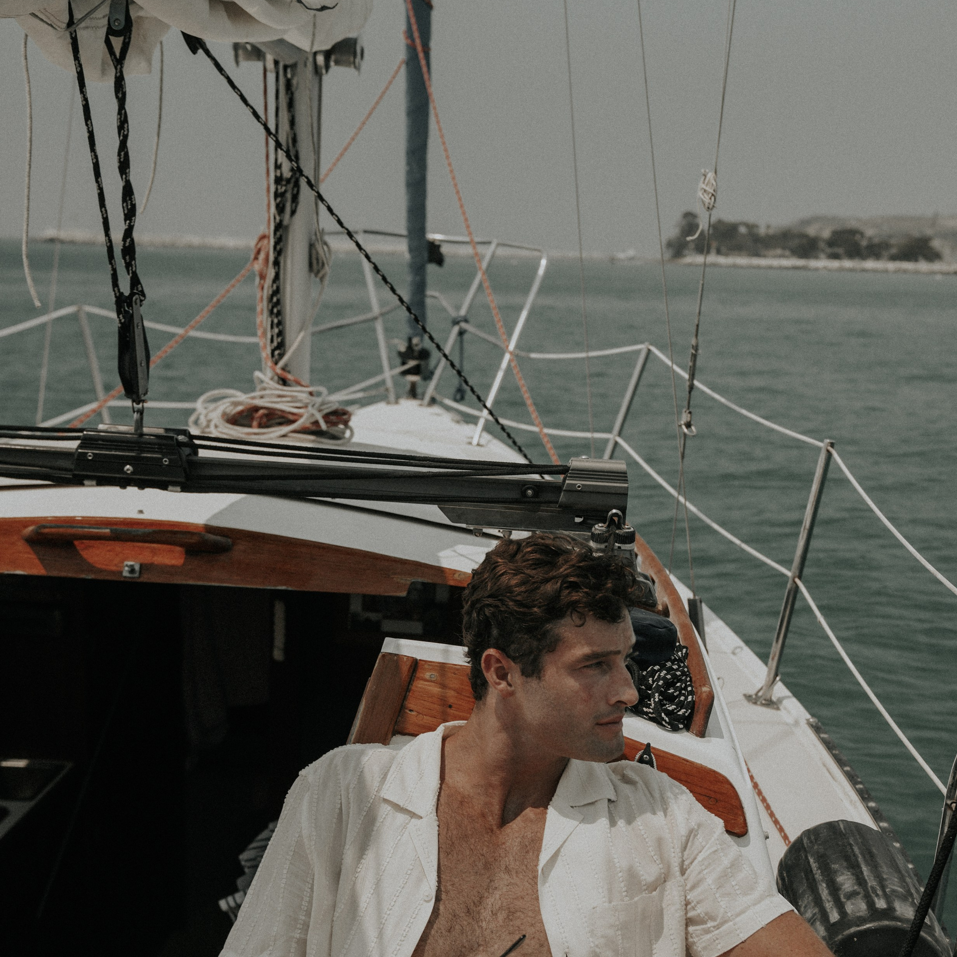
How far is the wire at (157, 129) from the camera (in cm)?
290.0
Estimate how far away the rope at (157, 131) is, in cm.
290.0
